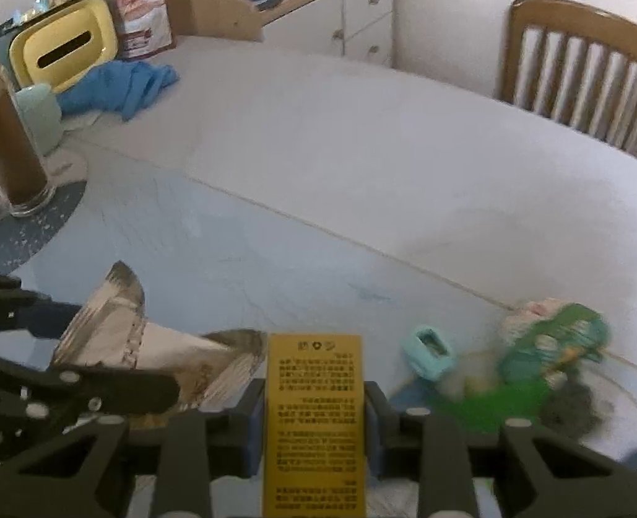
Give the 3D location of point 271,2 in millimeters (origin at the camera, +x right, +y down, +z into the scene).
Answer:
(-85, -470, 749)

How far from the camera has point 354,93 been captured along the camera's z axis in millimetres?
549

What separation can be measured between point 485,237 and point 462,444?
1.071 ft

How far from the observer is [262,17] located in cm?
69.8

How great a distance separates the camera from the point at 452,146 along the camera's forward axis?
467 mm

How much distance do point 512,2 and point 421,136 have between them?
30.95 inches

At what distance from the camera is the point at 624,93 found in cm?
89.8

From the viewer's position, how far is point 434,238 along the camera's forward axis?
1.250 feet

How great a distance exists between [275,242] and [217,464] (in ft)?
0.988

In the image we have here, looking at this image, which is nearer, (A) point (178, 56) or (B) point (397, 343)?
(B) point (397, 343)

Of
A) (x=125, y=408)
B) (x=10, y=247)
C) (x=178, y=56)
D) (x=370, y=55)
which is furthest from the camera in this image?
(x=370, y=55)

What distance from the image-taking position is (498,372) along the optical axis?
0.922 feet

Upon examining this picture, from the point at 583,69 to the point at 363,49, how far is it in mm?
554

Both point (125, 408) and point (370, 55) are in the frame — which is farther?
point (370, 55)

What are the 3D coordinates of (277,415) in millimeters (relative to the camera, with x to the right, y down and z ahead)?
(-12, 43, 122)

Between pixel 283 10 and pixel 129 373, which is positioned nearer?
pixel 129 373

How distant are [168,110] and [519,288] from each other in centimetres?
46.2

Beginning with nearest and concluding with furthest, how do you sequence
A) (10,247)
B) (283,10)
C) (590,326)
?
1. (590,326)
2. (10,247)
3. (283,10)

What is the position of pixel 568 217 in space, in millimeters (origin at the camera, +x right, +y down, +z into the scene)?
(237, -42, 393)

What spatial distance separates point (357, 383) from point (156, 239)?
0.316 meters

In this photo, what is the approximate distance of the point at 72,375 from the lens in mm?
139

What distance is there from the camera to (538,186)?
0.423 metres

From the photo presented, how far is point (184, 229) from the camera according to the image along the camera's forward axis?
0.403 meters
